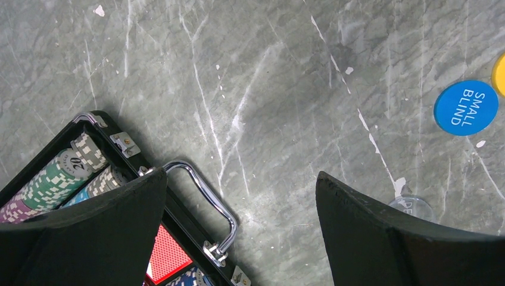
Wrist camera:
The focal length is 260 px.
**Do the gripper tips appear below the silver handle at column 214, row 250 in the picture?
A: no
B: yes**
A: no

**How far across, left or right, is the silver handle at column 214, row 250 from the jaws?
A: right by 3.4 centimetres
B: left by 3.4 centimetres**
B: left by 3.4 centimetres

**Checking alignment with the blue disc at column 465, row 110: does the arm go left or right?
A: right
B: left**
A: right

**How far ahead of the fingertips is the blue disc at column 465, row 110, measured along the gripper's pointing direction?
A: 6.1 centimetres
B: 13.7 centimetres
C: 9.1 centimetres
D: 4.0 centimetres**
C: 9.1 centimetres

